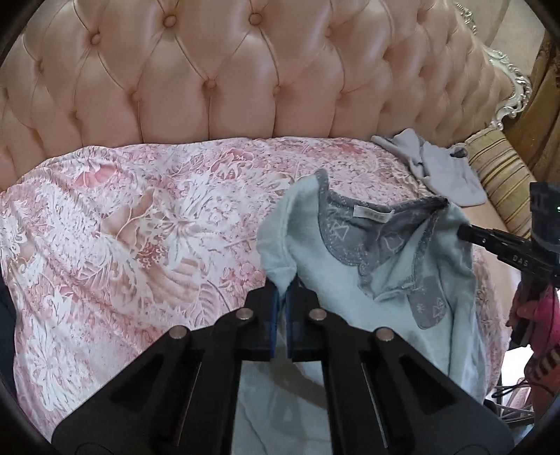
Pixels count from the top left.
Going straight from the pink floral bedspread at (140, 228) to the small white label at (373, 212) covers 24cm.
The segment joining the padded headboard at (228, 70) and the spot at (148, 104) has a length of 15cm.
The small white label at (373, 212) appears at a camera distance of 19cm.
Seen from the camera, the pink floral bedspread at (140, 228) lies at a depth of 20cm.
